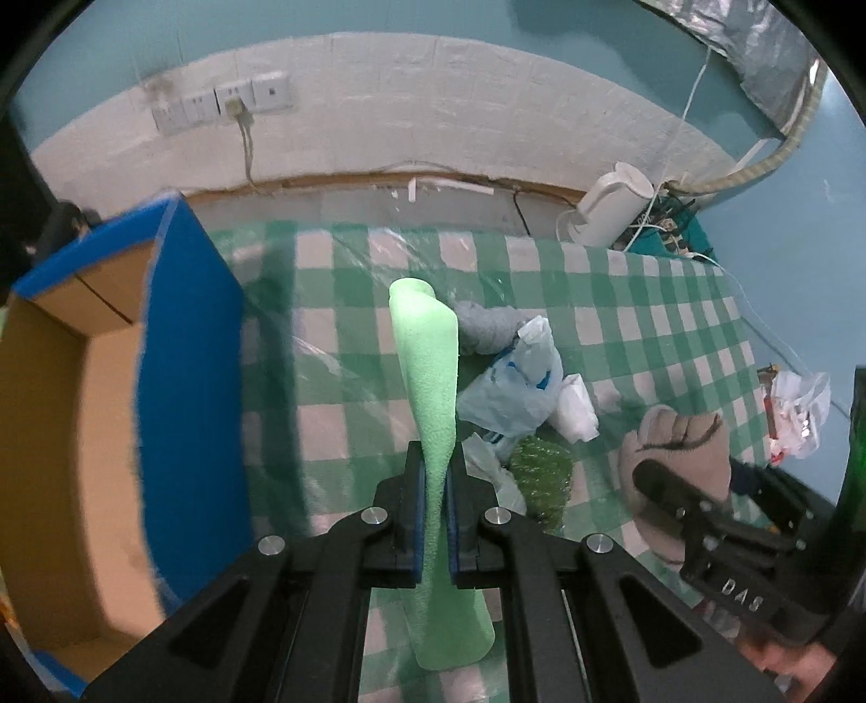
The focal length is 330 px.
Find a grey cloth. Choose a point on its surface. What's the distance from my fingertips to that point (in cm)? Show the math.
Where the fingertips would meet: pixel (429, 451), depth: about 13.1 cm
Grey cloth: pixel (485, 330), depth: about 22.4 cm
Forward = object depth - fingertip depth = 22.4 - 13.1 = 9.3 cm
Right of the fingertips: about 3.8 cm
Down from the fingertips: about -5.8 cm
Total distance = sqrt(forward^2 + right^2 + down^2) = sqrt(9.3^2 + 3.8^2 + (-5.8)^2) = 11.6 cm
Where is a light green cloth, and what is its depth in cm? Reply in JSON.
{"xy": [449, 621], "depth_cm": 10.2}
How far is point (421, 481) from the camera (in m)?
0.096
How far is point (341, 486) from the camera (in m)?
0.193
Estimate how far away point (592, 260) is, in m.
0.289
